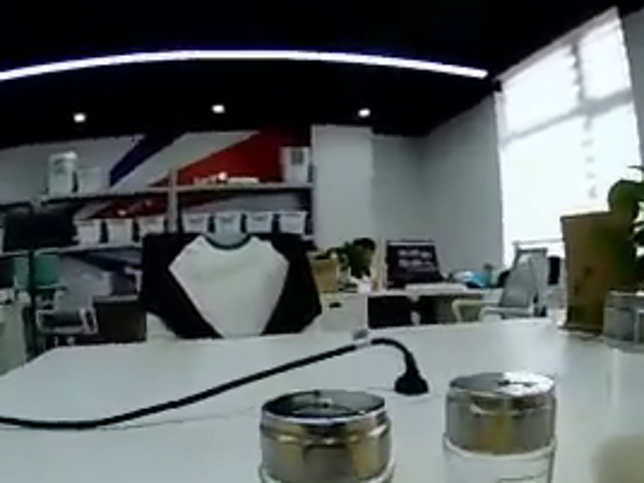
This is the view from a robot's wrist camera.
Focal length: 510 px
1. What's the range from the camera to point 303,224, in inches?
209.1 in
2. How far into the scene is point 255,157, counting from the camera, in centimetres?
545.3 cm
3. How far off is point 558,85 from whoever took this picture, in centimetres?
354.2 cm
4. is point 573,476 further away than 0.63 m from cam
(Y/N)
N
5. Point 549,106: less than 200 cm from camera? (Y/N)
N
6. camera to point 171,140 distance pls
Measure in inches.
208.1 in
